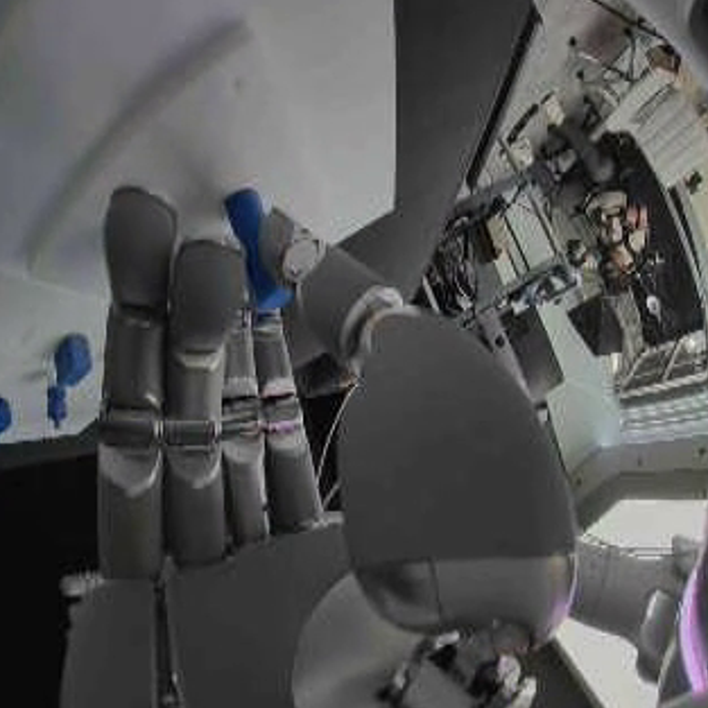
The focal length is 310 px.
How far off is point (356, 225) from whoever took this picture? ~8.9 in
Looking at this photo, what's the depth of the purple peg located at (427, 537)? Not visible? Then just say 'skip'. skip
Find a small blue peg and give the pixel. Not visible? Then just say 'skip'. (249, 238)
